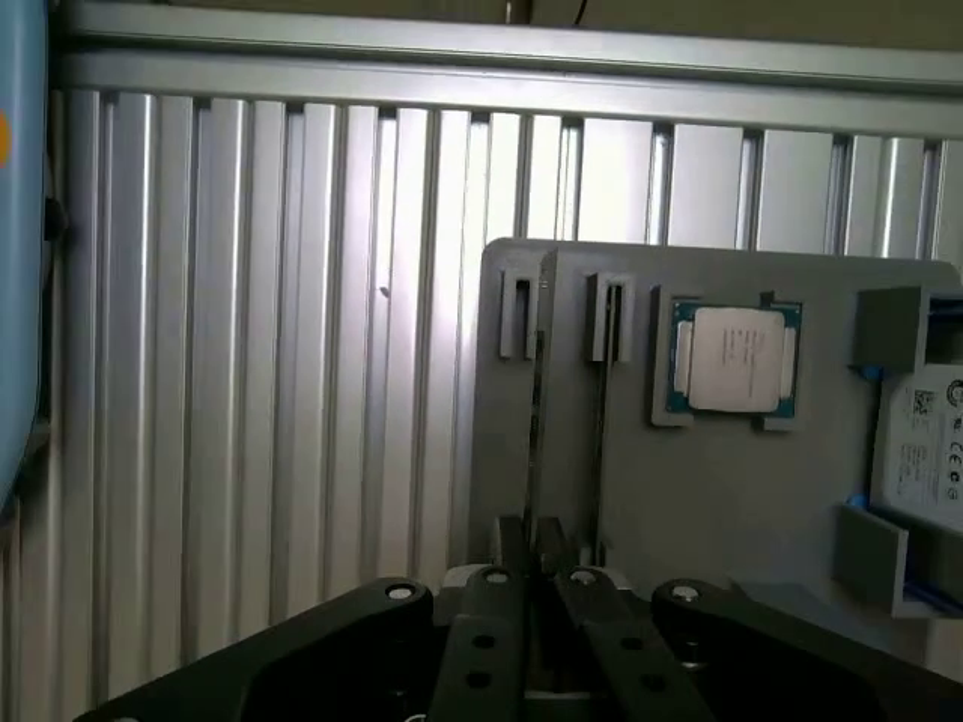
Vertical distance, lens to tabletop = 260 millimeters
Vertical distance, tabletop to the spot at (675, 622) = 161 millimeters
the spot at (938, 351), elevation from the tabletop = 44 millimeters
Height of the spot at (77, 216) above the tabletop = 0 millimeters
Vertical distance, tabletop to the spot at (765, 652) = 173 millimeters
